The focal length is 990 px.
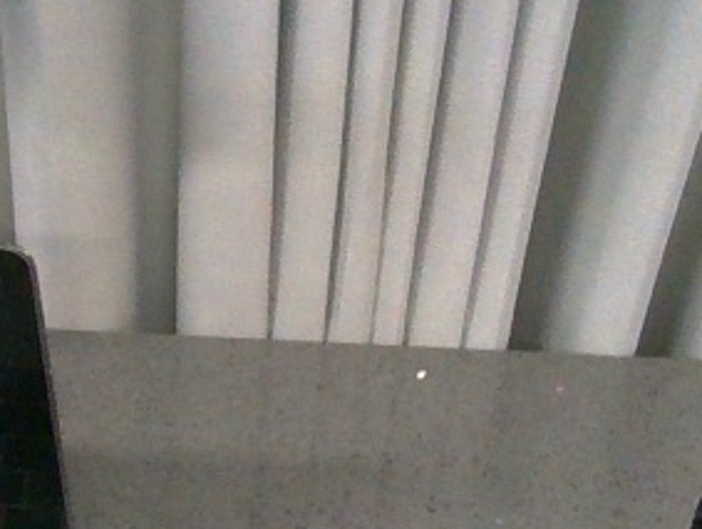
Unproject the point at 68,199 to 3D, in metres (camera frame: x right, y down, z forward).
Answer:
(-0.168, -0.039, 0.571)

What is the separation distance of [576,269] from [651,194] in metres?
0.070

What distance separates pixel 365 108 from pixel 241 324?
16.5 centimetres

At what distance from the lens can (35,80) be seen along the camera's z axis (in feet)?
1.740

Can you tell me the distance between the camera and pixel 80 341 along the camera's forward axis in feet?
2.000

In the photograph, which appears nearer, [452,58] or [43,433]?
[43,433]

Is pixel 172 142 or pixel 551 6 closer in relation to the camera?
pixel 551 6

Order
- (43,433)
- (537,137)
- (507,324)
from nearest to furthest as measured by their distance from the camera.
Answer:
(43,433)
(537,137)
(507,324)

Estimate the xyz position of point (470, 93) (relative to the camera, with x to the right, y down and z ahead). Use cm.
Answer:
(6.2, -9.2, 55.4)

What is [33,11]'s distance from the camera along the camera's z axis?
0.508 m

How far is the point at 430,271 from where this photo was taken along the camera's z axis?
620 mm

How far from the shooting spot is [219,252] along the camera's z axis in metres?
0.600

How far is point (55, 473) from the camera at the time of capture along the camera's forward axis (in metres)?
0.356

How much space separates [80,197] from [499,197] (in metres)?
0.244

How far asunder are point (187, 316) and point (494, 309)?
193 millimetres

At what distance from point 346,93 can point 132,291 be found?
193mm

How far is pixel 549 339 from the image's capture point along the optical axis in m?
0.679

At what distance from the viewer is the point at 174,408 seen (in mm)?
560

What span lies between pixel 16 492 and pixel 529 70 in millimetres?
345

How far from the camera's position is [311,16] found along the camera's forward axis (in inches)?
20.51

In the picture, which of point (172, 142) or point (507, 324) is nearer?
point (172, 142)

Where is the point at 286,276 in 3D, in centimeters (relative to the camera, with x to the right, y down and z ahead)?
(-4.1, 0.8, 61.2)

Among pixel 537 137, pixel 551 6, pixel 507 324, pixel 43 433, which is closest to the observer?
pixel 43 433
